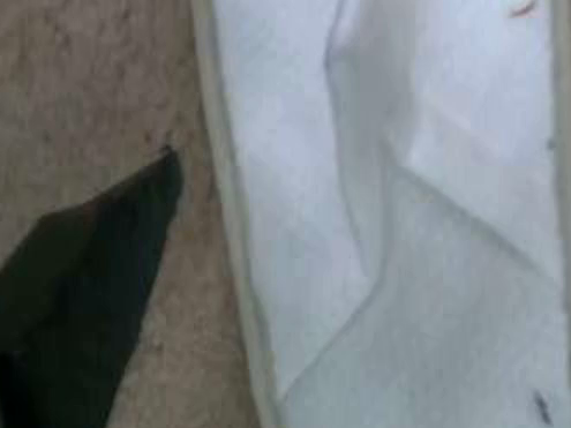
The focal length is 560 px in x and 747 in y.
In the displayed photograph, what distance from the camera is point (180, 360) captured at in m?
0.157

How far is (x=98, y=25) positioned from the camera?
164 millimetres

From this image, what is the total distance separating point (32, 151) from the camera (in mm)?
162

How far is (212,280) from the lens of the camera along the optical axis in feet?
0.518

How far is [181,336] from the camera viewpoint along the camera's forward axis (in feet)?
0.518

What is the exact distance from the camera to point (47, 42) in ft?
0.540

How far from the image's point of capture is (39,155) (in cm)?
16.2
